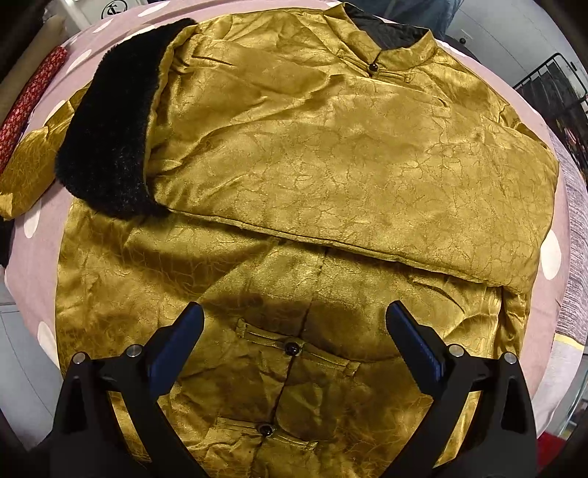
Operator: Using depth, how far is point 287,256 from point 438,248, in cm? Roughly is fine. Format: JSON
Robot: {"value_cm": 11}
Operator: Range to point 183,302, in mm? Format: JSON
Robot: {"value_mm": 160}
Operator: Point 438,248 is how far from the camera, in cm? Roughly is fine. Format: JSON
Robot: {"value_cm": 13}
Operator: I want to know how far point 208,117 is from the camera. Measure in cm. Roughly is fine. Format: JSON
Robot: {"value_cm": 14}
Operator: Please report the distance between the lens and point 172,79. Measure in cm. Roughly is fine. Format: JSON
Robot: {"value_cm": 12}
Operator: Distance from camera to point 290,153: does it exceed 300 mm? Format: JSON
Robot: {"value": false}
